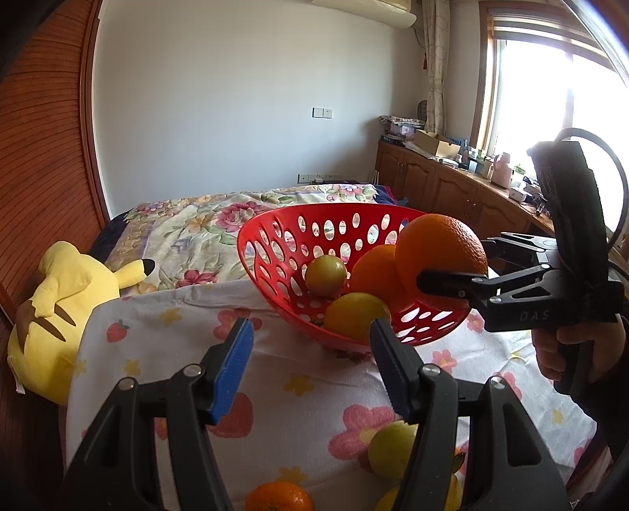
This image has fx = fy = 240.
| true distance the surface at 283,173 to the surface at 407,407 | 2.09 m |
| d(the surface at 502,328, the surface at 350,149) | 2.18 m |
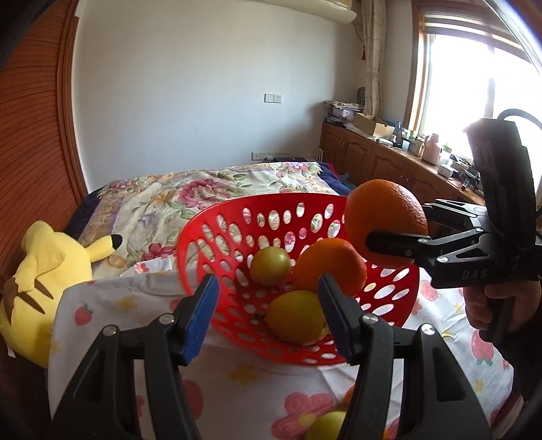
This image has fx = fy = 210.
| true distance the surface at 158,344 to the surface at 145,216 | 0.89 m |
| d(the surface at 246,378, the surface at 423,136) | 2.13 m |
